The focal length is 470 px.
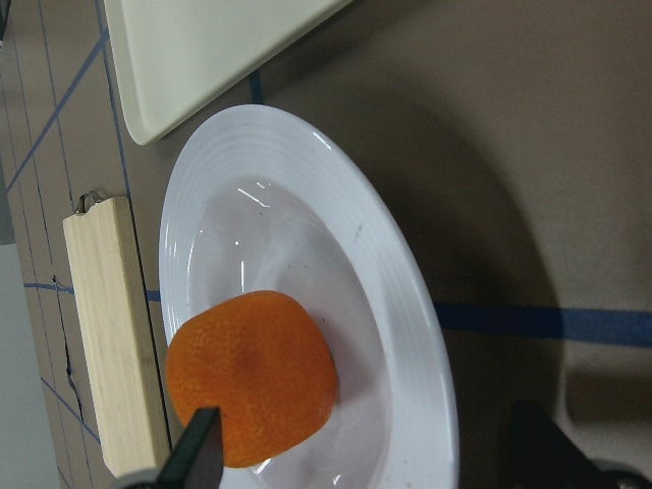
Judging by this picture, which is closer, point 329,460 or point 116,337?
point 329,460

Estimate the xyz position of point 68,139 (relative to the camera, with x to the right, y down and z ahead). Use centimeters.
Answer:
(-32.6, -13.3, 59.4)

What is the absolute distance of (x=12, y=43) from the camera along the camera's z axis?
814 mm

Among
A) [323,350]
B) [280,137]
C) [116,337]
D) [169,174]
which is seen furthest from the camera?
[116,337]

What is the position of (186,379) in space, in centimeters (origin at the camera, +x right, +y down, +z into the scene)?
(-5.7, 5.5, 19.2)

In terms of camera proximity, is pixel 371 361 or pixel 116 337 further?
pixel 116 337

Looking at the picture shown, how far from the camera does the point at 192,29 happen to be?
0.954 ft

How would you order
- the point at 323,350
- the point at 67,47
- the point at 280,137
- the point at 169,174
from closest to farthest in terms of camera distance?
the point at 280,137, the point at 323,350, the point at 169,174, the point at 67,47

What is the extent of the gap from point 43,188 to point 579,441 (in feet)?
2.768

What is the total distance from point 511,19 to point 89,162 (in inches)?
20.04

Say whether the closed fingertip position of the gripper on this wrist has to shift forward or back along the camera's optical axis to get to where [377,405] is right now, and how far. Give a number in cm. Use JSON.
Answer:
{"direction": "forward", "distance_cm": 3.8}

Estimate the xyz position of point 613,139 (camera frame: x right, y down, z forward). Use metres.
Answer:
(0.075, -0.028, 0.124)

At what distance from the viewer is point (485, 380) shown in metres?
0.163

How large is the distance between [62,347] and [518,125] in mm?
918

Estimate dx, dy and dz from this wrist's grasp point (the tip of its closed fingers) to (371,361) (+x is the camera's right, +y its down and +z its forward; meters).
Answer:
(0.006, -0.009, 0.038)

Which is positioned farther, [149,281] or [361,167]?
[149,281]

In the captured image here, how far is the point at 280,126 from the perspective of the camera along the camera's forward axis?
0.179 meters

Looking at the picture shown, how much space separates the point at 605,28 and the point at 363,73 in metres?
0.089

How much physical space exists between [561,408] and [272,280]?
151mm

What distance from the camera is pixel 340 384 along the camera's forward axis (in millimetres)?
223

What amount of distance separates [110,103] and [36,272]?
677 mm

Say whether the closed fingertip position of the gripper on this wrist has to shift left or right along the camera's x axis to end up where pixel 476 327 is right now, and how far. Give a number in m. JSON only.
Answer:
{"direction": "right", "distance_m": 0.039}

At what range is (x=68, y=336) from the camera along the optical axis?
78.4 cm

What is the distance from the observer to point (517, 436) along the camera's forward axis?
14.0 cm

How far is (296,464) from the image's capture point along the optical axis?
0.791ft

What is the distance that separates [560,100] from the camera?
13.3 cm

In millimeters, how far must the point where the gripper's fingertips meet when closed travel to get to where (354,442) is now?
62
